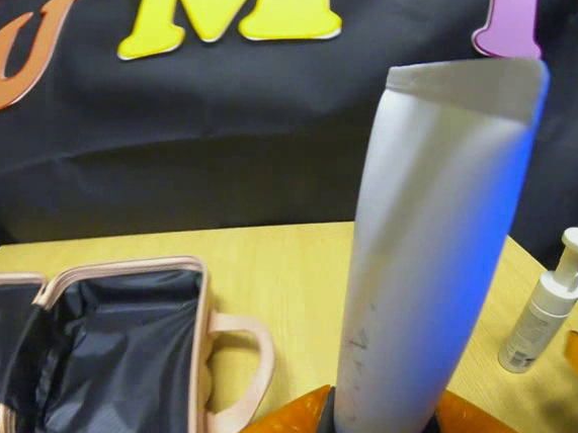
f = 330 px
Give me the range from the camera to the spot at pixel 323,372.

The range from the camera to the spot at pixel 323,372 is 11.1 inches.

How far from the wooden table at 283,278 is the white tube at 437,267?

The direct distance between the white tube at 437,267 and the wooden table at 283,278 works out to 14.9 inches.

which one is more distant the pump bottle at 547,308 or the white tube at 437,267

Between the white tube at 437,267 and the pump bottle at 547,308, the one that lies farther from the camera is the pump bottle.

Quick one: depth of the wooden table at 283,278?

From where the picture was taken, the wooden table at 283,278 is about 16.7 inches away.

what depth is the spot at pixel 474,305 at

From the look of it, the spot at pixel 474,305 is 2.4 inches from the camera.

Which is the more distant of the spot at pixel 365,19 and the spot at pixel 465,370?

Checking the spot at pixel 365,19 against the spot at pixel 465,370, the farther from the camera turns out to be the spot at pixel 365,19.

